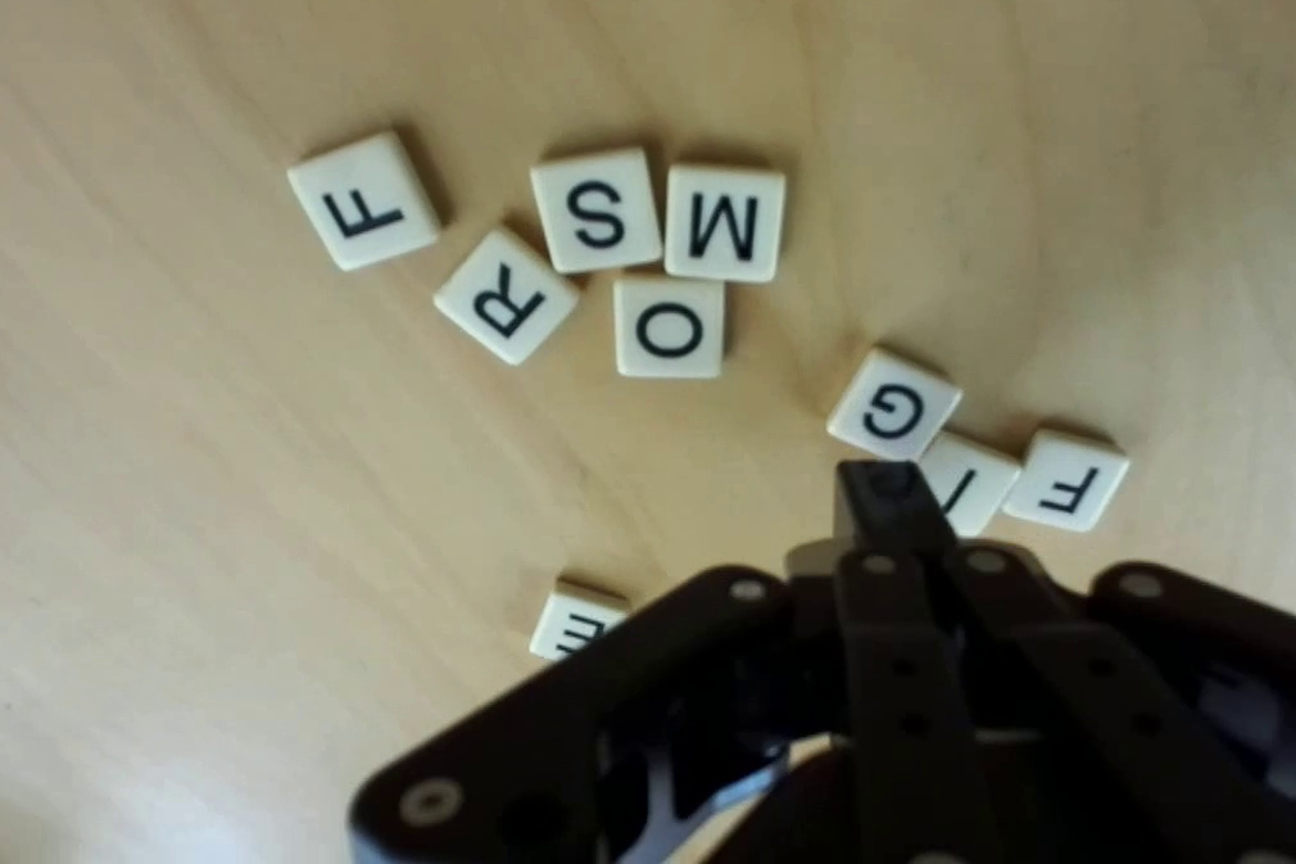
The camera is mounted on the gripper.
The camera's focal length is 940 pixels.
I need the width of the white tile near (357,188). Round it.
The width of the white tile near (357,188) is 2 centimeters.
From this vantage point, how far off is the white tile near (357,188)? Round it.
The camera sees the white tile near (357,188) at a depth of 15 centimeters.
